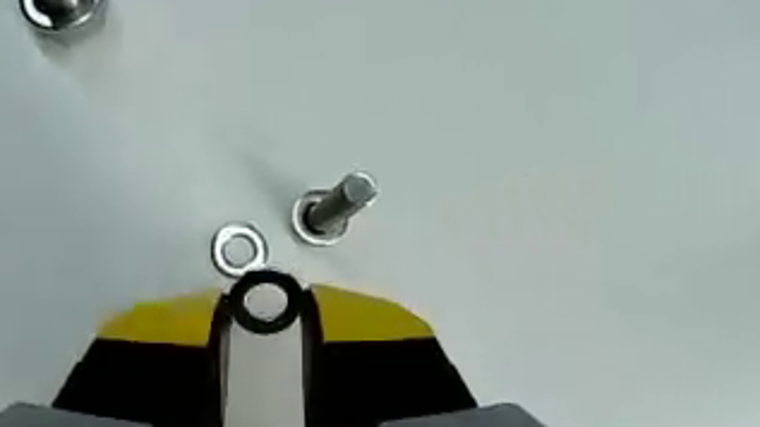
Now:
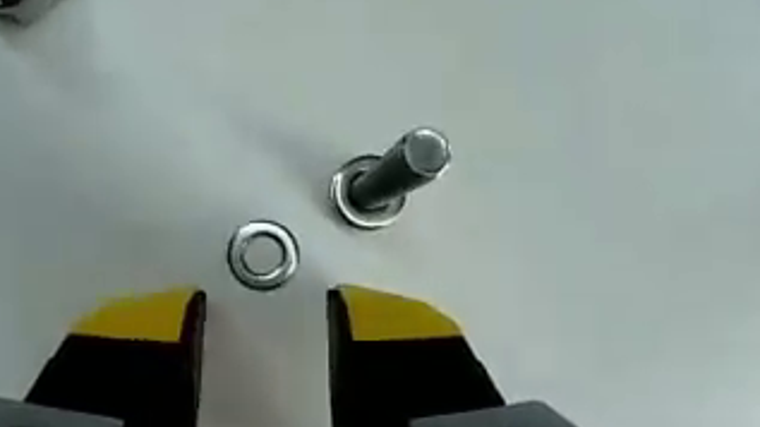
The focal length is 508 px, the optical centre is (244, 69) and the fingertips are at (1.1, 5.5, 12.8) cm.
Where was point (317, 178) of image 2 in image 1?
[282, 201]
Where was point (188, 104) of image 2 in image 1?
[191, 129]
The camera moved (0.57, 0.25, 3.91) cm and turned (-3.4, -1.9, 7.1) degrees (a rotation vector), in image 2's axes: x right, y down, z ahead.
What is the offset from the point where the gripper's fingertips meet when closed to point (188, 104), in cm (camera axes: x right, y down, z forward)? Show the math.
In image 1: (191, 129)
Lens distortion: small
Without the rotation = (191, 129) rotated by (3.4, 1.9, -7.1) degrees = (214, 104)
Parallax in x = 214 - 188 = 26 px
Pixels from centre = 214 - 244 = -30 px
Depth = (focal length * move right - pixels from centre * move ahead) / parallax = (508 * 0.57 - (-30) * 3.91) / 26 = (289.56 - (-117.3)) / 26 = 406.86 / 26 = 15.6 cm
Right of the camera = (x - centre x) * depth / focal length = (188 - 244) * 15.6 / 508 = -1.7 cm
Down from the camera = (y - centre y) * depth / focal length = (104 - 69) * 15.6 / 508 = 1.1 cm
From the fingertips = (right, down, depth) - fingertips = (-1.7, 1.1, 15.6) - (1.1, 5.5, 12.8) = (-2.8, -4.4, 2.8) cm
Would the fingertips close on that exact spot? no
